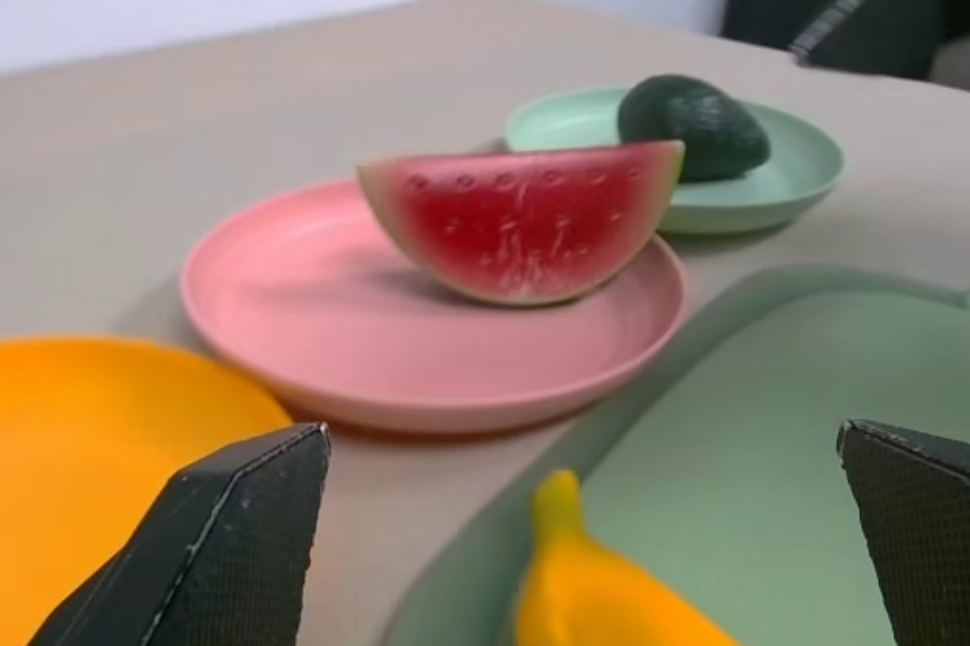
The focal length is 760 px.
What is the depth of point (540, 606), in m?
0.14
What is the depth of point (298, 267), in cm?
32.2
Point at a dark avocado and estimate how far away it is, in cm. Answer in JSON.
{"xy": [688, 126], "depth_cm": 37.7}
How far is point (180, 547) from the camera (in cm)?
6.5
